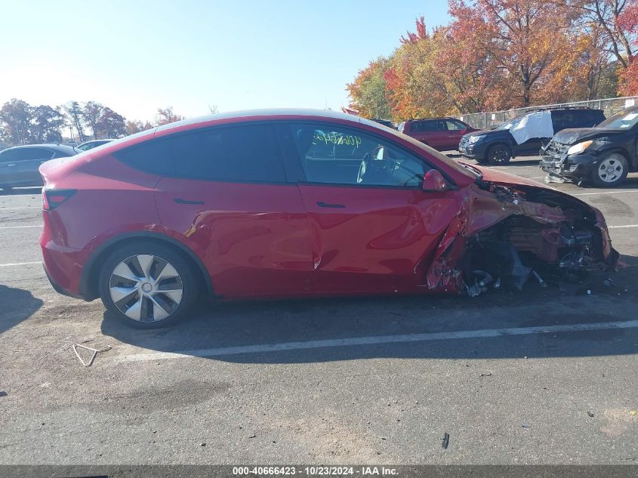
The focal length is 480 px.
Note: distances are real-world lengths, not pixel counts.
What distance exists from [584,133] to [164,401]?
34.9 feet

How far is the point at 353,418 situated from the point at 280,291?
5.08 feet

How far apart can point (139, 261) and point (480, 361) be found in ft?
9.12

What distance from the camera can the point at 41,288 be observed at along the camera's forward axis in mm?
5398

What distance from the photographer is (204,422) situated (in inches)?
112

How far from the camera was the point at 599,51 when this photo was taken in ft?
92.8

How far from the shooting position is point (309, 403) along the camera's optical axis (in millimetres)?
3004

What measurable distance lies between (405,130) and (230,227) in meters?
18.6

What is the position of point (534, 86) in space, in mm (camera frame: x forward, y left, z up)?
(29141, -12958, 9184)

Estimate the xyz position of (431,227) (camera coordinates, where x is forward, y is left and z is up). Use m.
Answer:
(4.11, -0.96, 0.10)

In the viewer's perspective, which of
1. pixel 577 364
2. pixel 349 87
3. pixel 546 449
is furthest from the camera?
pixel 349 87

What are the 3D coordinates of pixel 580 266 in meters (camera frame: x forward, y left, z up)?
(4.72, -2.55, -0.27)

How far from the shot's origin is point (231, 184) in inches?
159

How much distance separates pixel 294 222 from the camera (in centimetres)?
397

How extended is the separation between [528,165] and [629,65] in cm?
1528

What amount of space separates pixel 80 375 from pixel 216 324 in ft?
3.74

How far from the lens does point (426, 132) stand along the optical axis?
21.6m

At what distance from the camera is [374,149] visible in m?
4.21

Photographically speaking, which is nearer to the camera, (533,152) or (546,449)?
(546,449)

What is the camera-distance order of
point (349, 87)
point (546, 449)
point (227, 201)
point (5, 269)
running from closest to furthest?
point (546, 449) < point (227, 201) < point (5, 269) < point (349, 87)

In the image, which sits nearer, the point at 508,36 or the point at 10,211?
the point at 10,211

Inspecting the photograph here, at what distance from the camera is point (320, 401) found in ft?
9.91

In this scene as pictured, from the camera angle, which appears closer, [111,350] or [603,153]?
[111,350]
